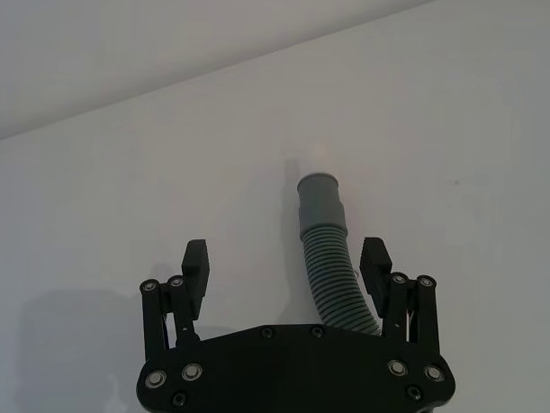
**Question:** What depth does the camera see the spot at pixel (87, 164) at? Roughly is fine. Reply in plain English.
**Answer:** Seen from the camera, the spot at pixel (87, 164) lies at a depth of 29cm.

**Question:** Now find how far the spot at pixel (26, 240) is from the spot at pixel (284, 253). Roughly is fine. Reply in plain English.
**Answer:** The spot at pixel (284, 253) and the spot at pixel (26, 240) sit about 19cm from each other.

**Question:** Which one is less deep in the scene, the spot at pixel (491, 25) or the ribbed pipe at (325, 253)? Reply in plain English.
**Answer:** Of the spot at pixel (491, 25) and the ribbed pipe at (325, 253), the one in front from the camera's view is the ribbed pipe at (325, 253).

